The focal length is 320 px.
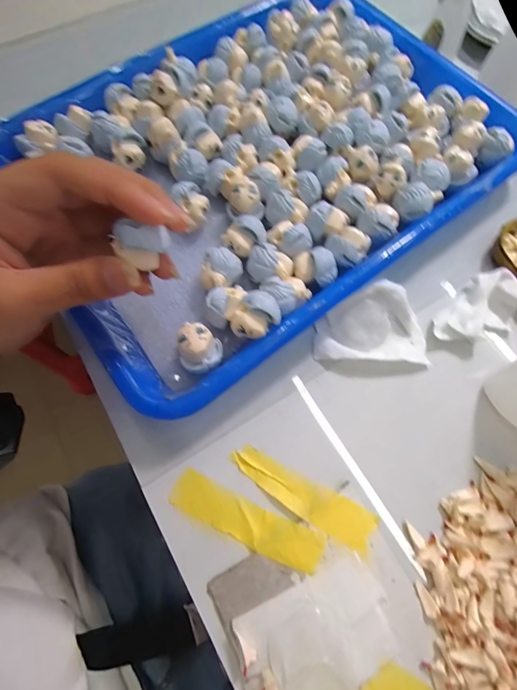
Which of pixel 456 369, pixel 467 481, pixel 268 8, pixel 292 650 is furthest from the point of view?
pixel 268 8

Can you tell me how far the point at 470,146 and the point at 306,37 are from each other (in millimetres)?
154

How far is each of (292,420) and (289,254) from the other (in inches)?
4.07

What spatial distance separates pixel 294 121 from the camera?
22.7 cm

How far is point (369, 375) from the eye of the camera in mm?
199

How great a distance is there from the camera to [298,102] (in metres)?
0.231

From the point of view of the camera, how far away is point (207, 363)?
17.6 centimetres

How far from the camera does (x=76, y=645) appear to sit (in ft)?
0.731

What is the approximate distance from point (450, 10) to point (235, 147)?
0.207m

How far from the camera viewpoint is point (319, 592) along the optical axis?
158 mm

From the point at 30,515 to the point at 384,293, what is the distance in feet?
1.123

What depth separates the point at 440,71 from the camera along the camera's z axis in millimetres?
243

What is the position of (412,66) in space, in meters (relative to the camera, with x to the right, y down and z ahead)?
(0.122, -0.220, 0.246)

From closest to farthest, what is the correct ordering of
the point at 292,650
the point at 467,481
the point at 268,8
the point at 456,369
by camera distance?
the point at 292,650
the point at 467,481
the point at 456,369
the point at 268,8

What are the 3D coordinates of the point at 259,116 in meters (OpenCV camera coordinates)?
(0.001, -0.158, 0.220)

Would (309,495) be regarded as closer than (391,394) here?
Yes

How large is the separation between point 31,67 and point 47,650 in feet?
1.803

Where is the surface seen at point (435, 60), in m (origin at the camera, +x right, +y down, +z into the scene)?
(0.139, -0.223, 0.244)

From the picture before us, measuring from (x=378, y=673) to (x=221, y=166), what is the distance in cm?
28.8

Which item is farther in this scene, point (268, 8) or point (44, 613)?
point (268, 8)

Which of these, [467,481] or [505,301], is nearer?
[467,481]

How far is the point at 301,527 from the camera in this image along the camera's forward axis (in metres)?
0.168

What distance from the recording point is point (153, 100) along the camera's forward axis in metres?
0.232
